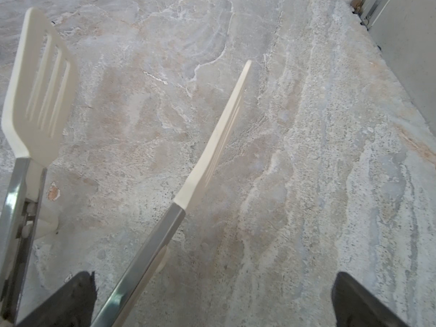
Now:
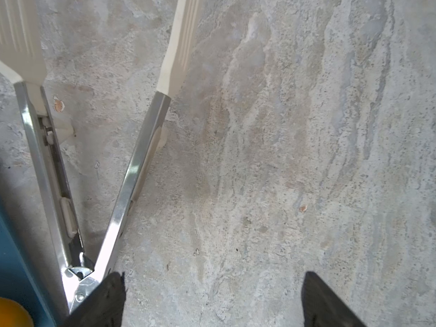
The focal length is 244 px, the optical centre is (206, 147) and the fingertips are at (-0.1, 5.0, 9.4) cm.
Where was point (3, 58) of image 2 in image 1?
[19, 131]
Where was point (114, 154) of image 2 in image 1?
[95, 268]
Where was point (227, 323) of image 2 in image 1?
out of view
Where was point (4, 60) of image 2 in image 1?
[20, 133]
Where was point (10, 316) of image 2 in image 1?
out of view
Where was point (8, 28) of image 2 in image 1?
[39, 107]
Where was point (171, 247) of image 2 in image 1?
out of view
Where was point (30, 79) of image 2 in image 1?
[37, 157]
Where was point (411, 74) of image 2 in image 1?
out of view
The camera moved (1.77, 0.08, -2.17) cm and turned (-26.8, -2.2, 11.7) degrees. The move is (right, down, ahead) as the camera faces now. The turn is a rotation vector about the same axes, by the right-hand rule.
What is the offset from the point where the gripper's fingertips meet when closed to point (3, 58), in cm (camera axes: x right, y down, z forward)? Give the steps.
In image 1: (19, 131)
Lens distortion: small
With the camera's turn undone = (19, 131) rotated by (26.8, 2.2, -11.7) degrees = (2, 51)
Shift in y = 51 − 58 = -7 px, too small to triangulate
Estimated depth ≈ 14.4 cm
Right of the camera ≈ -12.0 cm
Down from the camera ≈ -5.0 cm
From the fingertips = (right, down, depth) − fingertips = (-12.0, -5.0, 14.4) − (-0.1, 5.0, 9.4) = (-11.9, -10.0, 5.0) cm
If I closed now, would that point be between the fingertips? no
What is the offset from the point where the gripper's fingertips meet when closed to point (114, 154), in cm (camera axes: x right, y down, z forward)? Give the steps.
In image 1: (95, 268)
Lens distortion: small, but non-square pixels can throw off triangulation
Estimated depth ≈ 18.6 cm
Right of the camera = (x − centre x) × depth ÷ focal length = (114 − 206) × 18.6 ÷ 244 = -7.0 cm
Down from the camera = (y − centre y) × depth ÷ focal length = (154 − 147) × 18.6 ÷ 244 = 0.5 cm
From the fingertips = (right, down, depth) − fingertips = (-7.0, 0.5, 18.6) − (-0.1, 5.0, 9.4) = (-6.9, -4.5, 9.2) cm
If I closed now, would that point be between the fingertips? no
